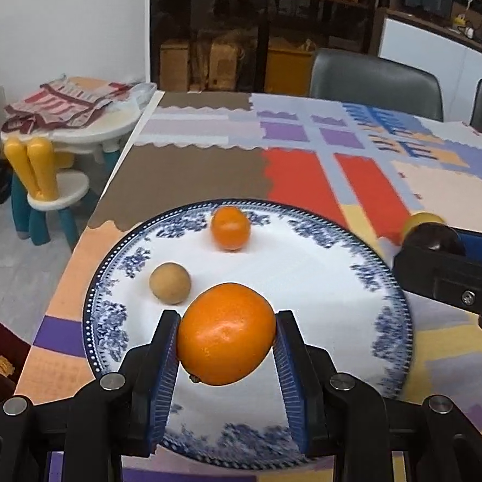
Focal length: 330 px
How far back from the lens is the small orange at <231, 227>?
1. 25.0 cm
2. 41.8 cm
1
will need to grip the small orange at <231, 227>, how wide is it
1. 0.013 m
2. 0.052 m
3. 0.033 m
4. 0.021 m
3
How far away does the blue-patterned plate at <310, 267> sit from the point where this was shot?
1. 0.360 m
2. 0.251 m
2
